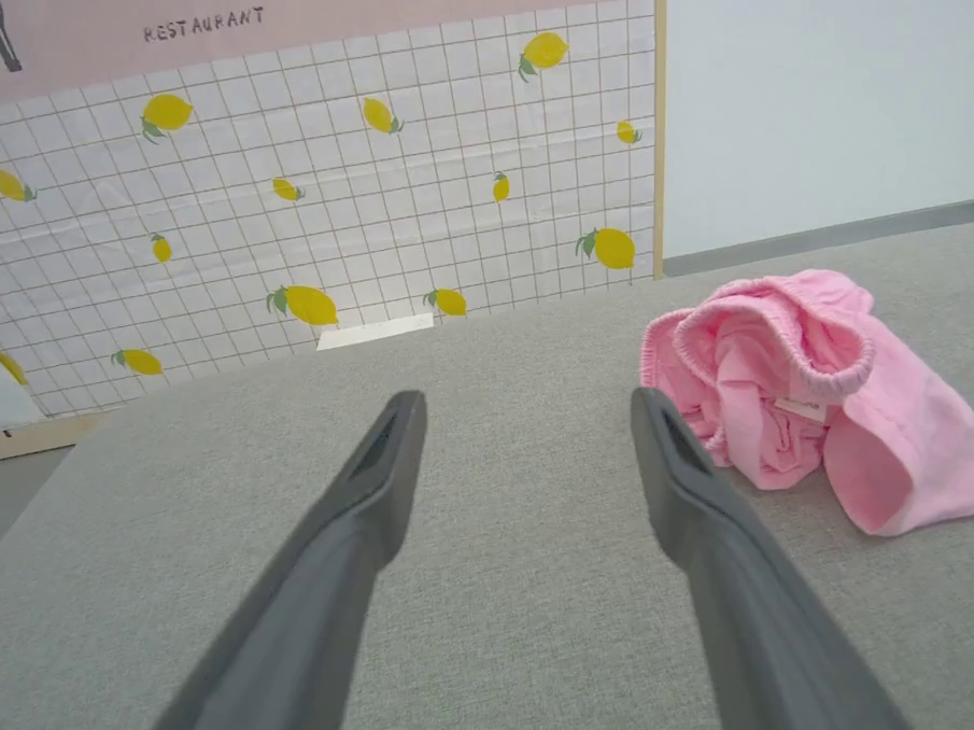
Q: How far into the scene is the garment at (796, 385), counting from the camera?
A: ~23.6 cm
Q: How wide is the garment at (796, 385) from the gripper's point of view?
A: ~9.9 cm
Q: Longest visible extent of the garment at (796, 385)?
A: ~15.6 cm
